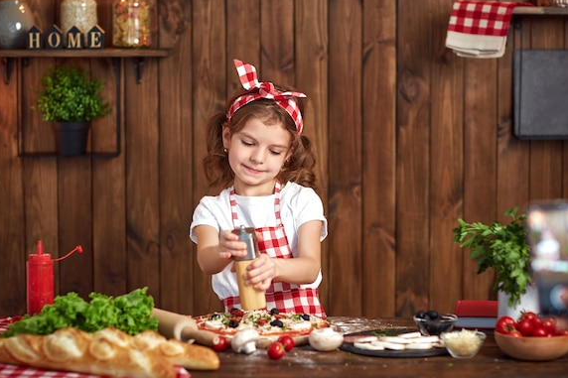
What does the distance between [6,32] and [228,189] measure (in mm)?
1226

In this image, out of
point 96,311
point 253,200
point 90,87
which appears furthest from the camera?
point 90,87

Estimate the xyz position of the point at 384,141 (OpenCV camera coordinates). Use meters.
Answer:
(0.40, -0.19, 3.60)

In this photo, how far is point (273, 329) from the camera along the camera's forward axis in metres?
2.06

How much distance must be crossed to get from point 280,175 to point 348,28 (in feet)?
3.45

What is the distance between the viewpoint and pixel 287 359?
1.90 meters

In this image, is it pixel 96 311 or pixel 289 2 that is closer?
pixel 96 311

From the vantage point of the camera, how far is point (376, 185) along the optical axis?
3608 mm

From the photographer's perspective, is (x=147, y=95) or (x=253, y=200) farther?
(x=147, y=95)

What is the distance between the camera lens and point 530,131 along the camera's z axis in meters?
3.57

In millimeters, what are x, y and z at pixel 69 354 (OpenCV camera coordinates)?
(-422, 326, 1797)

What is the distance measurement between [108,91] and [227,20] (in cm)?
54

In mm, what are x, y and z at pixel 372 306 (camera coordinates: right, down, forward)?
(356, 470, 3665)

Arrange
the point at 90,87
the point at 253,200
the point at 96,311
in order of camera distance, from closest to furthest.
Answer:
the point at 96,311 < the point at 253,200 < the point at 90,87

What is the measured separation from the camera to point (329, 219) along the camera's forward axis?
362 cm

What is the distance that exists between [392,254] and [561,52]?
1.03 m

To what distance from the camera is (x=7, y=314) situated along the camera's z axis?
141 inches

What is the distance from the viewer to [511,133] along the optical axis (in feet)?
11.9

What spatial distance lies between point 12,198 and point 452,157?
173 centimetres

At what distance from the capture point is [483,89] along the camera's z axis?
360cm

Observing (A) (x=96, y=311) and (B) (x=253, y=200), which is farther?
(B) (x=253, y=200)

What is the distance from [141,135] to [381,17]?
3.42ft

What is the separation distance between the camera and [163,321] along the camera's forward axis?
2.03 meters
